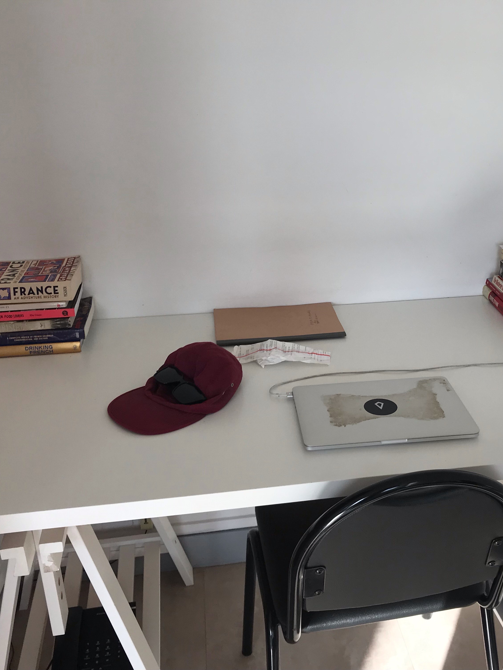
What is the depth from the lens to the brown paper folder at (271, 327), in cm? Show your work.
Opposite edges: (214, 328), (339, 319)
True size across the line of sight ≈ 31.3 cm
Apparent size = sqrt((339 - 214)^2 + (328 - 319)^2) = 125 px
Focal length ≈ 650 px
Distance = focal length * true size / apparent size = 650 * 31.3 / 125 = 162.8 cm
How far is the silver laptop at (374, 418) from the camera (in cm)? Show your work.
Opposite edges: (297, 419), (464, 406)
True size across the line of sight ≈ 31.9 cm
Apparent size = sqrt((464 - 297)^2 + (419 - 406)^2) = 168 px
Distance = focal length * true size / apparent size = 650 * 31.9 / 168 = 123.4 cm
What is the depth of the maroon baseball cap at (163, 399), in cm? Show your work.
Opposite edges: (133, 432), (231, 352)
True size across the line of sight ≈ 24.9 cm
Apparent size = sqrt((231 - 133)^2 + (432 - 352)^2) = 127 px
Distance = focal length * true size / apparent size = 650 * 24.9 / 127 = 127.4 cm
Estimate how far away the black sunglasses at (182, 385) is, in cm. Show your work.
Opposite edges: (162, 367), (198, 402)
True size across the line of sight ≈ 9.9 cm
Apparent size = sqrt((198 - 162)^2 + (402 - 367)^2) = 50 px
Distance = focal length * true size / apparent size = 650 * 9.9 / 50 = 128.7 cm
